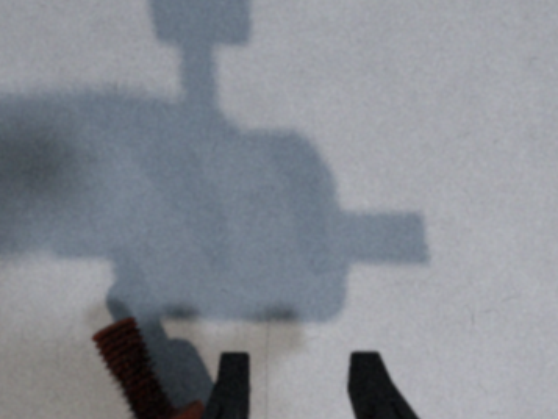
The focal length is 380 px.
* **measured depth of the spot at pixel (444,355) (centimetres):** 13.7
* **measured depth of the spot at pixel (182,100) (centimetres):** 16.4
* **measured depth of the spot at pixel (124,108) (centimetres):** 16.3
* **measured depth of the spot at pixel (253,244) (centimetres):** 14.7
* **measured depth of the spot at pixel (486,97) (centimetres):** 16.4
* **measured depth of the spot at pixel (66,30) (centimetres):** 17.3
